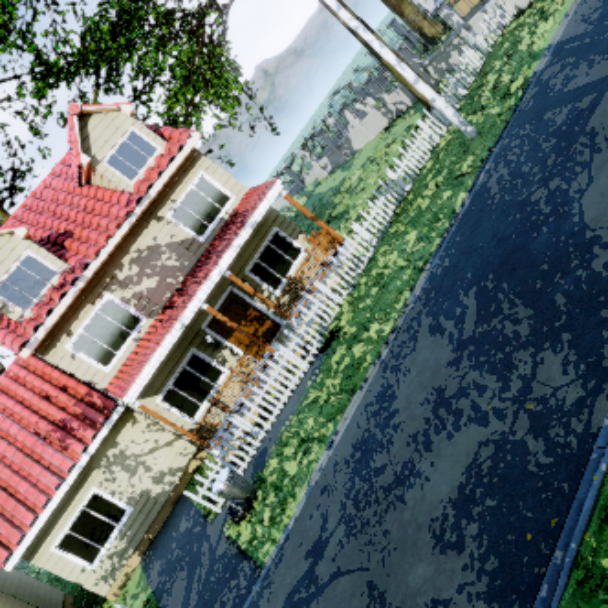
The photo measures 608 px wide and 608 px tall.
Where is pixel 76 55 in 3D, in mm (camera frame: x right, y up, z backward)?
(-14322, 15792, -39560)

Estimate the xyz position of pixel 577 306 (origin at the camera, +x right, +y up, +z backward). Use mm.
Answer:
(3902, -44, -7958)

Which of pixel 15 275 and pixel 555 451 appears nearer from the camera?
pixel 555 451

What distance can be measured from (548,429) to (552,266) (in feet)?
10.6

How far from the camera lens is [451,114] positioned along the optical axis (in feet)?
52.7

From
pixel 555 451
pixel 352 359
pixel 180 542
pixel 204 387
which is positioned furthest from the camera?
pixel 204 387

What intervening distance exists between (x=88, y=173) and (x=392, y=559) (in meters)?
15.9

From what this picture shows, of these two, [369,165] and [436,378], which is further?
[369,165]

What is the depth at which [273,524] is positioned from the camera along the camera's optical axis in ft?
39.8

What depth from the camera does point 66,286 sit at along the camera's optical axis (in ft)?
58.2

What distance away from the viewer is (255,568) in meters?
11.8

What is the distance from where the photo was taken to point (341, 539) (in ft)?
31.6

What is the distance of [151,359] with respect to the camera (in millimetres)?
16616

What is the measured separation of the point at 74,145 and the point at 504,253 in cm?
1365

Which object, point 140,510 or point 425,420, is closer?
point 425,420

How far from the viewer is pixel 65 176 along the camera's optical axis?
70.8 ft

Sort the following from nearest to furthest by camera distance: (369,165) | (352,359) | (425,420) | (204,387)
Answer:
(425,420) < (352,359) < (204,387) < (369,165)

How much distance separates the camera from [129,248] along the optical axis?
61.8ft

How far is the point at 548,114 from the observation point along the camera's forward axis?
43.3 ft

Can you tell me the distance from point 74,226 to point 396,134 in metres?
14.6

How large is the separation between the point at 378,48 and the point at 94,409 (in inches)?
527

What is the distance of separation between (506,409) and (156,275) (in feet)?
44.2

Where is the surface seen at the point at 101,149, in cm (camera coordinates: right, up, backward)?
(-612, 474, -1893)
